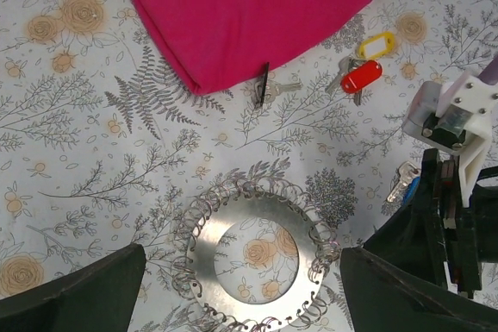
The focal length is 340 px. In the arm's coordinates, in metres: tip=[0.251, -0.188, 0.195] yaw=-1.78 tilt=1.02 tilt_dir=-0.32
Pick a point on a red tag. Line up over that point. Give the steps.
Red tag: pixel (357, 79)
Spot straight below the gripper: (212, 254)
Error right in the picture: about 0.154 m
Error up in the picture: about 0.190 m
Picture right, in the arm's axes = (cos(yaw), sin(yaw)) = (cos(-1.78), sin(-1.78)) = (-0.208, -0.978)
Picture up, in the arm's axes = (-sin(yaw), cos(yaw)) = (0.978, -0.208)
Move = error right * picture right + error up * picture up = 0.154 * (-0.208, -0.978) + 0.190 * (0.978, -0.208) = (0.154, -0.190) m
New position = tip + move = (0.251, -0.188) + (0.154, -0.190) = (0.405, -0.378) m
Length of the move = sqrt(0.154^2 + (-0.190)^2) = 0.245 m
Lined up before moving (within 0.02 m)? 0.245 >= 0.02, so no
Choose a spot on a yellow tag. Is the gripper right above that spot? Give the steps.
Yellow tag: pixel (380, 45)
Spot straight below the gripper: (212, 254)
Error right in the picture: about 0.184 m
Error up in the picture: about 0.234 m
Picture right, in the arm's axes = (cos(yaw), sin(yaw)) = (cos(-1.78), sin(-1.78)) = (-0.208, -0.978)
Picture up, in the arm's axes = (-sin(yaw), cos(yaw)) = (0.978, -0.208)
Move = error right * picture right + error up * picture up = 0.184 * (-0.208, -0.978) + 0.234 * (0.978, -0.208) = (0.191, -0.229) m
New position = tip + move = (0.251, -0.188) + (0.191, -0.229) = (0.442, -0.417) m
Length of the move = sqrt(0.191^2 + (-0.229)^2) = 0.298 m
Lined up (within 0.02 m)? 0.298 >= 0.02, so no
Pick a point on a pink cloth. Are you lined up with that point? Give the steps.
Pink cloth: pixel (217, 43)
Spot straight below the gripper: (212, 254)
Error right in the picture: about 0.000 m
Error up in the picture: about 0.208 m
Picture right, in the arm's axes = (cos(yaw), sin(yaw)) = (cos(-1.78), sin(-1.78)) = (-0.208, -0.978)
Picture up, in the arm's axes = (-sin(yaw), cos(yaw)) = (0.978, -0.208)
Move = error right * picture right + error up * picture up = 0.000 * (-0.208, -0.978) + 0.208 * (0.978, -0.208) = (0.203, -0.043) m
New position = tip + move = (0.251, -0.188) + (0.203, -0.043) = (0.454, -0.231) m
Length of the move = sqrt(0.203^2 + (-0.043)^2) = 0.208 m
Lined up (within 0.02 m)? 0.208 >= 0.02, so no
